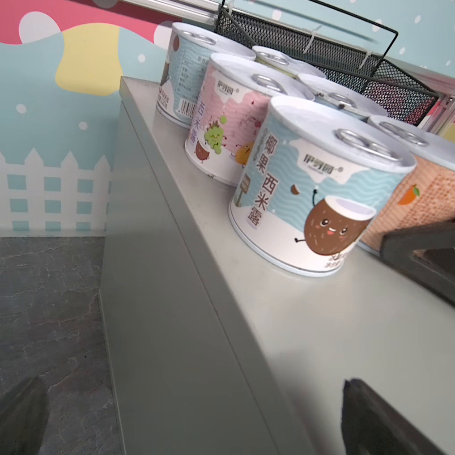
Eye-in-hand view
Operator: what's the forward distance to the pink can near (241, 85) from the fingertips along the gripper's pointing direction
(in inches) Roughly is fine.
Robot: 5
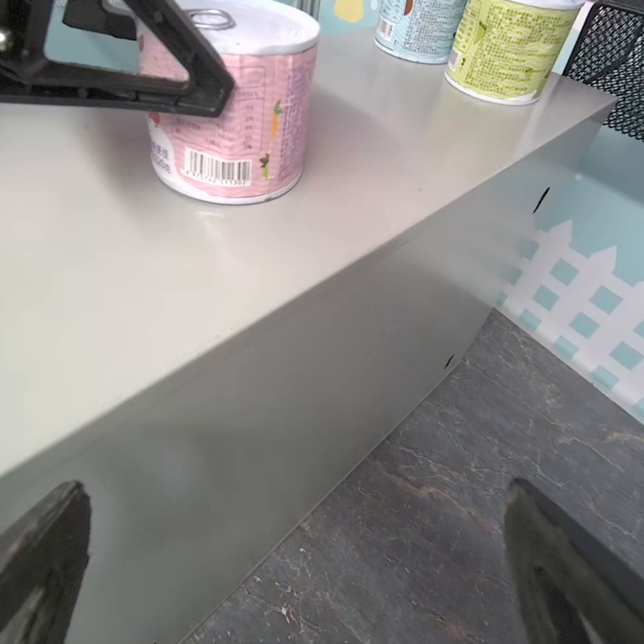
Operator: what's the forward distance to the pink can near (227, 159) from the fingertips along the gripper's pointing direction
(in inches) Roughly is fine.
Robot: 5
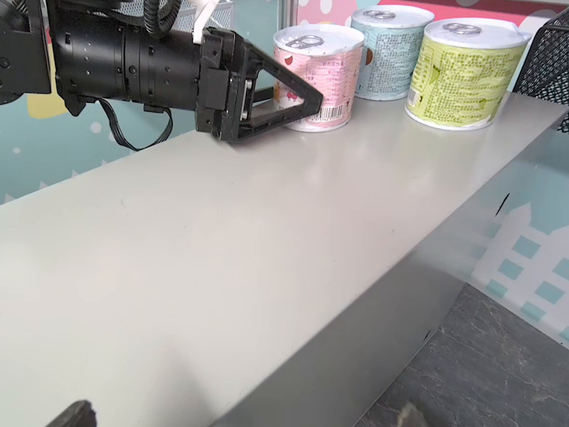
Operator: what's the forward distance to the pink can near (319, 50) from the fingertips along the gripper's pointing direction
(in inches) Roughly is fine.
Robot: 9
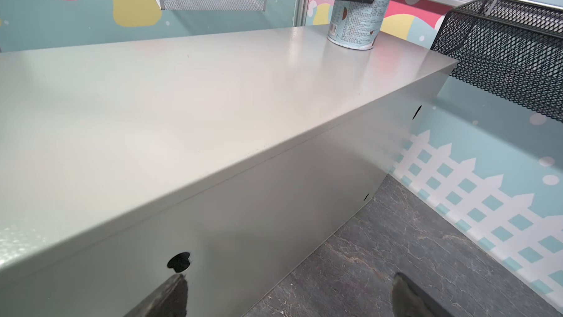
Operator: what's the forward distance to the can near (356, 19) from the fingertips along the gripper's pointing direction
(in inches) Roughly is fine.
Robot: 11
